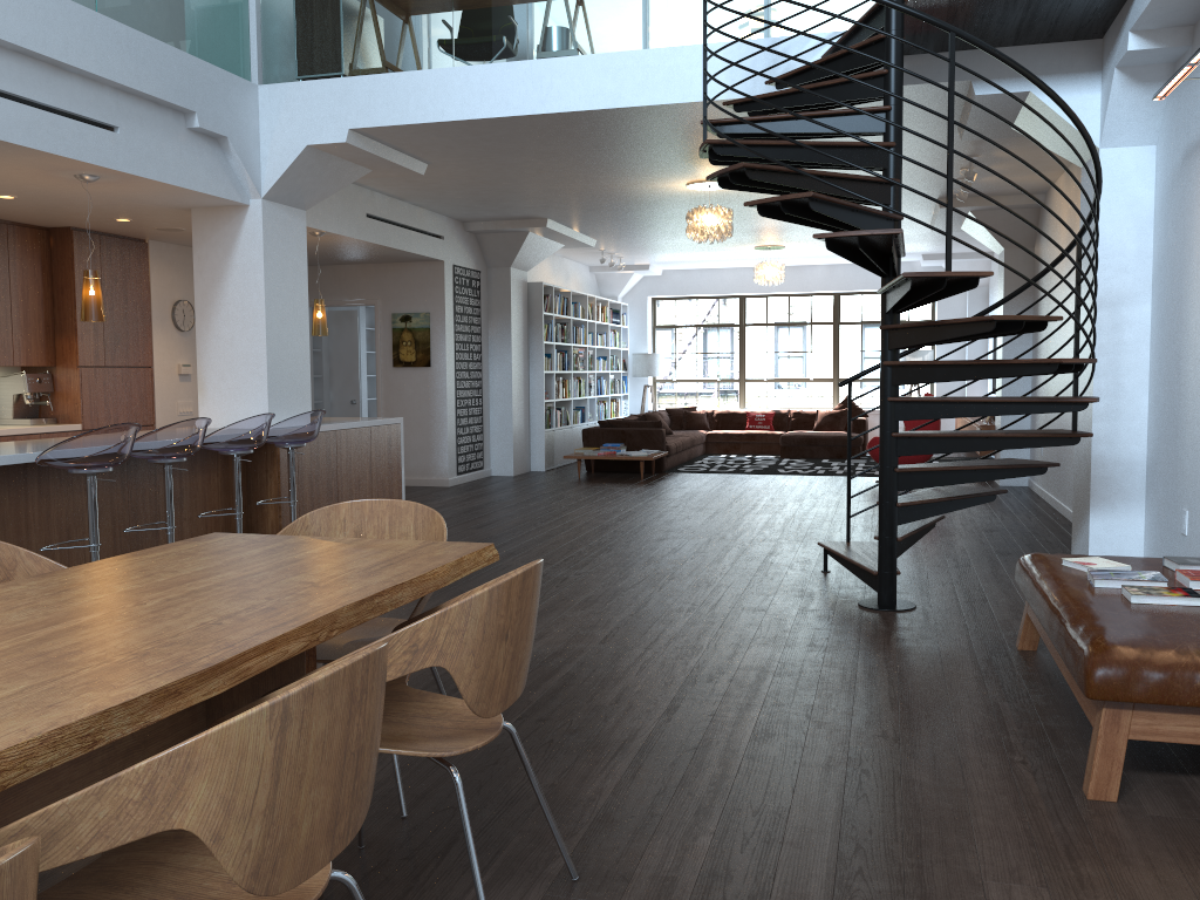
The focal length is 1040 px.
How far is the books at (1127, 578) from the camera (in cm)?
386.4
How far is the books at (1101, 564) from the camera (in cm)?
418.5
